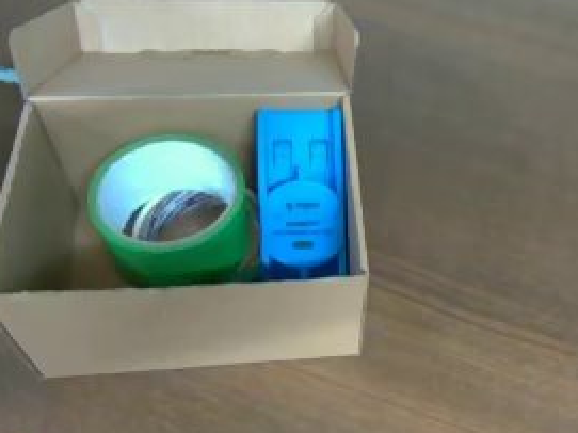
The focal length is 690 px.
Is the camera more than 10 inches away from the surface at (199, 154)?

Yes.

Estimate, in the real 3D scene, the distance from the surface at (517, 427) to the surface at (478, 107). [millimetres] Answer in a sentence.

The distance of the surface at (517, 427) from the surface at (478, 107) is about 277 millimetres.

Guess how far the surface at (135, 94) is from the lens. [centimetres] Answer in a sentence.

Along the camera's viewing axis, the surface at (135, 94) is 43.5 centimetres out.

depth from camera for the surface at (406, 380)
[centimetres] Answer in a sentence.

Relative to the camera, the surface at (406, 380) sits at a depth of 43.1 centimetres.

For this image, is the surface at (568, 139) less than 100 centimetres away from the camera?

Yes.

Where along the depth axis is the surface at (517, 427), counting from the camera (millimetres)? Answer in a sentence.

The range from the camera to the surface at (517, 427) is 408 millimetres.

